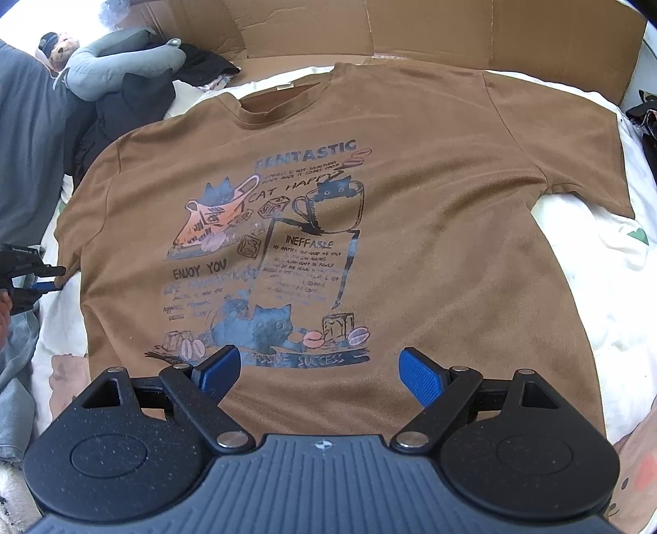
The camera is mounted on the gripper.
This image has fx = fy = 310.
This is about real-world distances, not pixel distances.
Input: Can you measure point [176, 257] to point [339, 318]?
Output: Estimated: 18.7 centimetres.
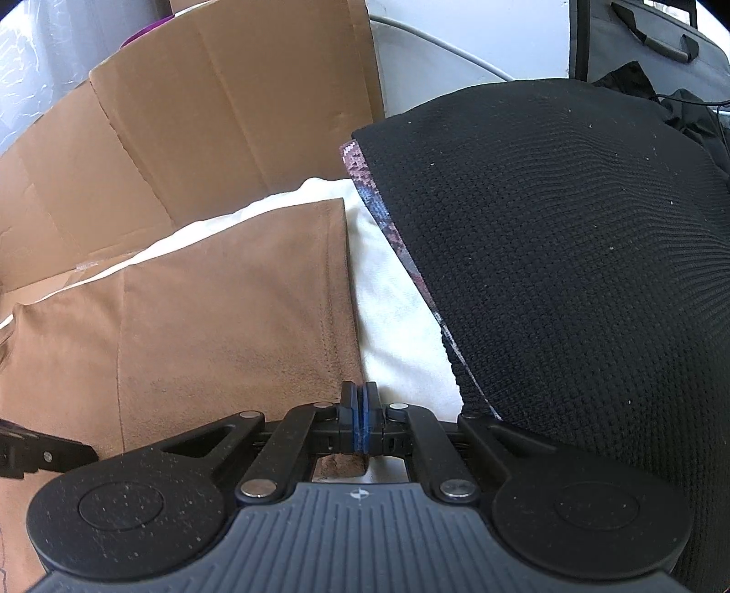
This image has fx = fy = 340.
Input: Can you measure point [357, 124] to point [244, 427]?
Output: Estimated: 25.3 centimetres.
